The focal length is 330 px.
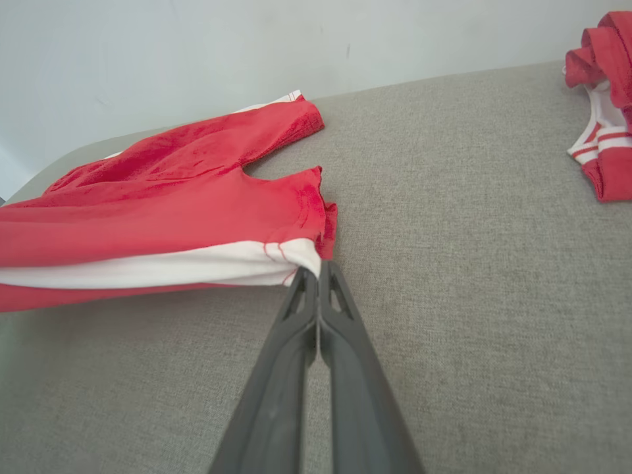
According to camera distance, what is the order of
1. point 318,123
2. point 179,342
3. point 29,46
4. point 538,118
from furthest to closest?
1. point 29,46
2. point 318,123
3. point 538,118
4. point 179,342

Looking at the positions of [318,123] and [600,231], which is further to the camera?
[318,123]

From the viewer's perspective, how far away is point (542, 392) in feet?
0.405

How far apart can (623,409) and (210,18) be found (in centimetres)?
66.5

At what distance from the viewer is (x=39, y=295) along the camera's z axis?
18.0 cm

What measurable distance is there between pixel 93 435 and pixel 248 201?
0.552ft

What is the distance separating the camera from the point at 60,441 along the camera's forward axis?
0.615 ft

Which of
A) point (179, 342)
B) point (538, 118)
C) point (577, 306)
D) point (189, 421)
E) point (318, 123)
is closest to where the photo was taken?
point (577, 306)

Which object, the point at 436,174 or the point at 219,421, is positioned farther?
the point at 436,174

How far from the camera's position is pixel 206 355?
0.611 feet

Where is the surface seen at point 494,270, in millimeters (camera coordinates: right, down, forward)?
(94, 17, 164)

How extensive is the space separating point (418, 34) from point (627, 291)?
45.5 centimetres

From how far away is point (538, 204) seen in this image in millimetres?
182

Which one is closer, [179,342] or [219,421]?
[219,421]

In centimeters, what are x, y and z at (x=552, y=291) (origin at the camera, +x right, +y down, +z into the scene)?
(11.4, 2.6, 14.8)

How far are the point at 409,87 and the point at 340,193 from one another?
0.595 feet

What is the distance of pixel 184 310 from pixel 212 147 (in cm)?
18.0

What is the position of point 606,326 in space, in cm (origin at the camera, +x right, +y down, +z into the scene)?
(12.9, 3.9, 13.1)

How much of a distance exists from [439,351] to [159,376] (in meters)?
0.161

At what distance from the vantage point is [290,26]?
20.24 inches

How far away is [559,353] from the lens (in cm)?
13.0

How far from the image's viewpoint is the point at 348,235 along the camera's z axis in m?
0.209

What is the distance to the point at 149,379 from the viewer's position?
19.0 centimetres
